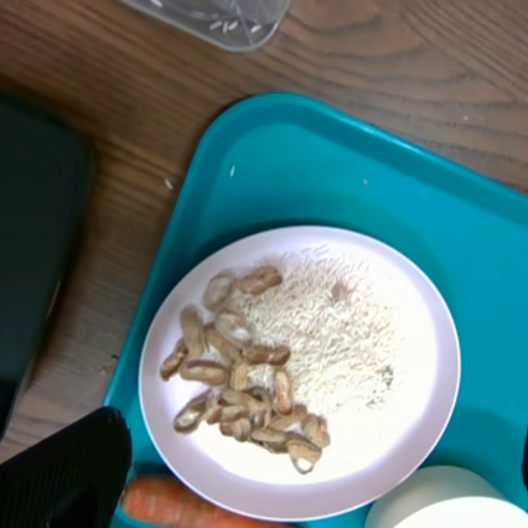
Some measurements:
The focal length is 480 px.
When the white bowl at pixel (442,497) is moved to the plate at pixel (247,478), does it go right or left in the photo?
left
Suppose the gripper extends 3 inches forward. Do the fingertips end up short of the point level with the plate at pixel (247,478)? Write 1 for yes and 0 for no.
1
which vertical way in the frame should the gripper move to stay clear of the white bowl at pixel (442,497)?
up
